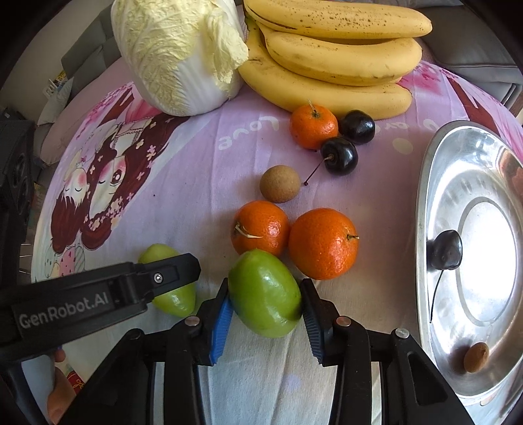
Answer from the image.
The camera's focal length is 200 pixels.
Looking at the small orange at [324, 239] and the small brown round fruit at [280, 183], which would be longer if you measured them in real life?
The small orange.
To get to the green fruit at [264, 291], does the small brown round fruit at [280, 183] need to travel up or down in the frame?
Down.
